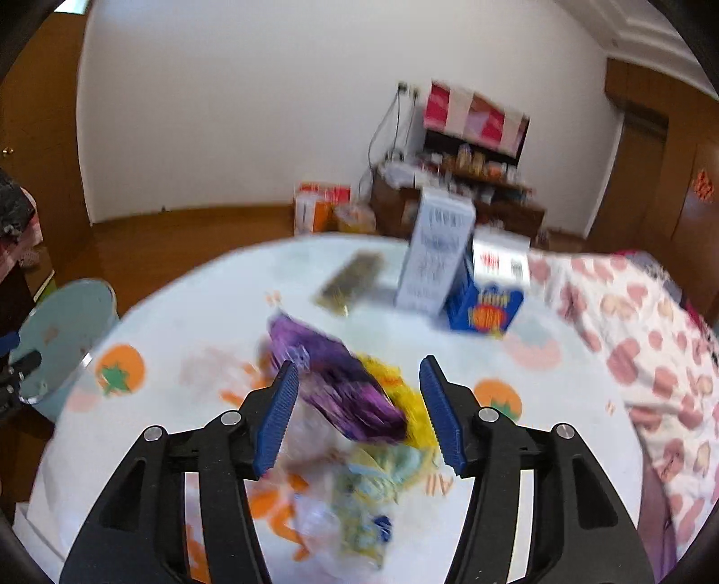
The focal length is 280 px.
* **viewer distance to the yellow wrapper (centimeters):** 15.5
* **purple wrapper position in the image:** (337,386)
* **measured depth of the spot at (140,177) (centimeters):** 147.3
